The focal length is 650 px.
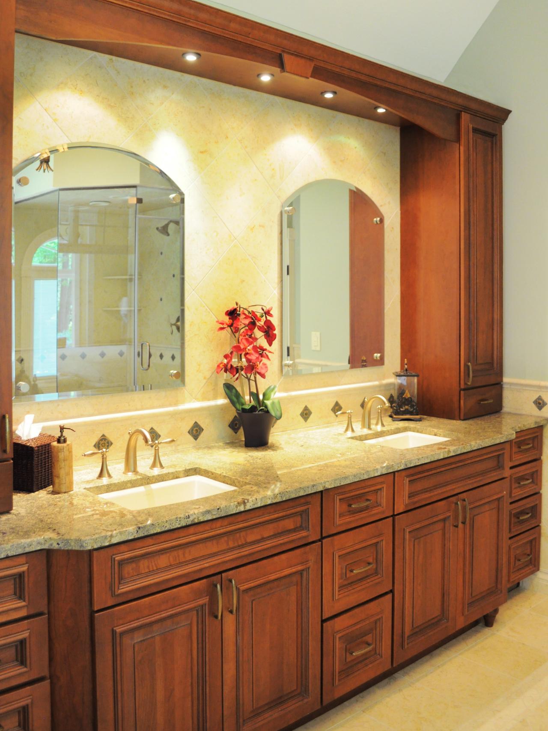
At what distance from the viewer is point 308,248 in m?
2.92

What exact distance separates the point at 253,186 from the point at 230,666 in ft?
5.96

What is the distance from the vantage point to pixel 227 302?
105 inches

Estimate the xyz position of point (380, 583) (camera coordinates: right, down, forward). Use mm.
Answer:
(385, 788, 2361)

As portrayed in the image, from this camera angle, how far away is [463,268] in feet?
10.4

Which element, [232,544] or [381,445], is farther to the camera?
[381,445]

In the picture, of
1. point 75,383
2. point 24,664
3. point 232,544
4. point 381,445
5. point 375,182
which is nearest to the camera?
point 24,664

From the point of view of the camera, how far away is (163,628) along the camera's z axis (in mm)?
1754

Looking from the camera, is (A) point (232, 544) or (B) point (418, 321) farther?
(B) point (418, 321)

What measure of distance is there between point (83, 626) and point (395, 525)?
1213 millimetres

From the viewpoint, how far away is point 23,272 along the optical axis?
210 cm

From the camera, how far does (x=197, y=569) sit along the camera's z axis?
5.96 ft

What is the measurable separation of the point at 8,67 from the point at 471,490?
7.42 ft

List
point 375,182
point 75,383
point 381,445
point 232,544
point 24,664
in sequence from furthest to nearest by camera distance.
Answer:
point 375,182, point 381,445, point 75,383, point 232,544, point 24,664

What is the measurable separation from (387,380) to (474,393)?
16.9 inches

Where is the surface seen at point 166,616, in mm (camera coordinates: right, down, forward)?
(-288, 673, 1755)

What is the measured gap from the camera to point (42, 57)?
213 cm

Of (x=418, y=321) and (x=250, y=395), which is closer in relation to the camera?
(x=250, y=395)

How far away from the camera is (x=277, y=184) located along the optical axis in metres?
2.81

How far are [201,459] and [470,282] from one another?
1.66m

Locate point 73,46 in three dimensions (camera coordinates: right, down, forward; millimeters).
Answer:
(-671, -1071, 2189)

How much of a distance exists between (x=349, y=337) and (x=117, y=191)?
1.31 m

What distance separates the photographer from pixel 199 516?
1784 mm
